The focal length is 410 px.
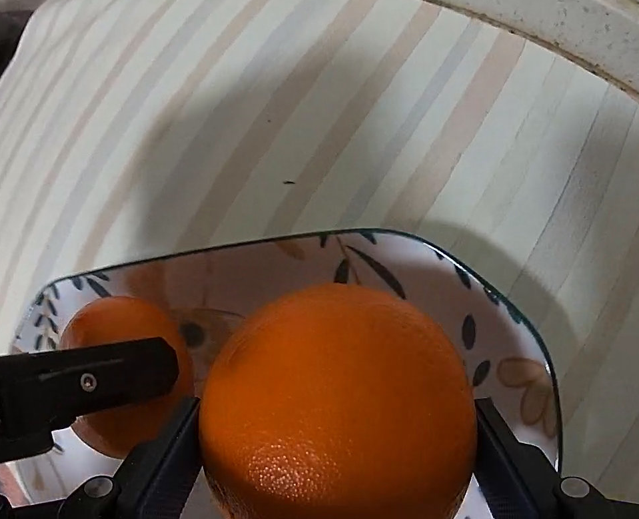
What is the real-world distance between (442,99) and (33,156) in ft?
0.943

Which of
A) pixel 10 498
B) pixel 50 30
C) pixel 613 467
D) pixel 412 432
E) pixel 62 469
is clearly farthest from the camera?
pixel 50 30

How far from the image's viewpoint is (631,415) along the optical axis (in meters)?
0.123

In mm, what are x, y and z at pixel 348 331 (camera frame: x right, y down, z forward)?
(6, 16, 89)

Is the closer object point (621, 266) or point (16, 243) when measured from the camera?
point (621, 266)

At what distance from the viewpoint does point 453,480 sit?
0.076 meters

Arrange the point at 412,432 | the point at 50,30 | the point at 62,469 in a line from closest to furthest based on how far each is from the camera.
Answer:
the point at 412,432, the point at 62,469, the point at 50,30

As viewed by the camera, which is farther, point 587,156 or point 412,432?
point 587,156

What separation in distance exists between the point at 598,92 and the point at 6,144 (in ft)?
1.390

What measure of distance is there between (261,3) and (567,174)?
19.4cm

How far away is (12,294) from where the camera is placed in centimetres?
23.6

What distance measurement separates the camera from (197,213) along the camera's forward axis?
7.70 inches

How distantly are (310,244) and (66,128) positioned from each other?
22.5 cm

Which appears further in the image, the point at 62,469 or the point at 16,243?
the point at 16,243

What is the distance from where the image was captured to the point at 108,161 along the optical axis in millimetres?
223

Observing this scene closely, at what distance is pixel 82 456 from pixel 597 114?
315 millimetres

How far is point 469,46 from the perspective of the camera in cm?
17.1

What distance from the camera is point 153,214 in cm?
20.4

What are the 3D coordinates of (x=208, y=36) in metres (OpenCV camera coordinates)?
(-0.068, -0.137, 0.220)

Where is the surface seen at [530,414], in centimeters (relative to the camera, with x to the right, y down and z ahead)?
(6.9, 5.0, 11.6)

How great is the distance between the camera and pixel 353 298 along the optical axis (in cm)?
9.9

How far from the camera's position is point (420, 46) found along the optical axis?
178 mm
